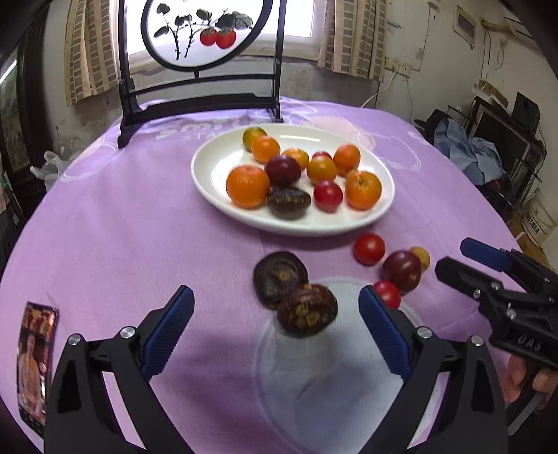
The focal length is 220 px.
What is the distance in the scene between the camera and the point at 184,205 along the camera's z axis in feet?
0.757

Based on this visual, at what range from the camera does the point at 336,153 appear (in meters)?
0.265

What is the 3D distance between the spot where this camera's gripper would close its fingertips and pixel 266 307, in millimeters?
40

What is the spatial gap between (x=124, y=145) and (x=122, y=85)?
0.142 metres

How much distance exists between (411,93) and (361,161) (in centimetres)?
116.7

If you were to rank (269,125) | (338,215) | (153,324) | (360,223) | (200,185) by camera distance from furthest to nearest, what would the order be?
(269,125) → (338,215) → (200,185) → (360,223) → (153,324)

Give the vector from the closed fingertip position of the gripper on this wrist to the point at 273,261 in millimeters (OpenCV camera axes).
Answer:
(-1, -11, 35)

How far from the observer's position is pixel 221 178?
25.8cm

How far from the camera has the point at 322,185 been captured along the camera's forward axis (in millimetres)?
216

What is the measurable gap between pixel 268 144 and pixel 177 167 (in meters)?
0.136

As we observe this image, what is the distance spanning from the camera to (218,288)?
168 millimetres

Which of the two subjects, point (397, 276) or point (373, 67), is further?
point (373, 67)

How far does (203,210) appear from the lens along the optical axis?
228 mm

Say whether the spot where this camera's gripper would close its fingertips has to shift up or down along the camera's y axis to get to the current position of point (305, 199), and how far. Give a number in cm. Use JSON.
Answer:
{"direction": "up", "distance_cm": 6.4}

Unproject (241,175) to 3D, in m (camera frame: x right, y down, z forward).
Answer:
(-0.033, -0.053, 0.201)

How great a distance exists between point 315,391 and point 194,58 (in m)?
0.537

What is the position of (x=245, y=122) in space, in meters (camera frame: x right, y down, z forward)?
(-0.063, -0.223, 0.402)

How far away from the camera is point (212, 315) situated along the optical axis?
0.151m

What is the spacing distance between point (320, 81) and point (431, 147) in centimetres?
73.7

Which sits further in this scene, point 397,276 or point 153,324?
point 397,276

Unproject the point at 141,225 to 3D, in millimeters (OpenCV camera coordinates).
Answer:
(-150, -5, 205)

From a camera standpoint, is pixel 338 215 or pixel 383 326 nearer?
pixel 383 326

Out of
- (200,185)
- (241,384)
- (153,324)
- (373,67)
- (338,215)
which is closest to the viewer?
(153,324)

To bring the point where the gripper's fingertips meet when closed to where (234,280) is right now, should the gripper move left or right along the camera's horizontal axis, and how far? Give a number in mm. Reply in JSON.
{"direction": "left", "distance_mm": 34}

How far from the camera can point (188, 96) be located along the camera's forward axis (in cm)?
86.0

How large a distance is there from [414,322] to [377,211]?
11.4 cm

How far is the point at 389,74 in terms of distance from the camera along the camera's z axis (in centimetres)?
83.2
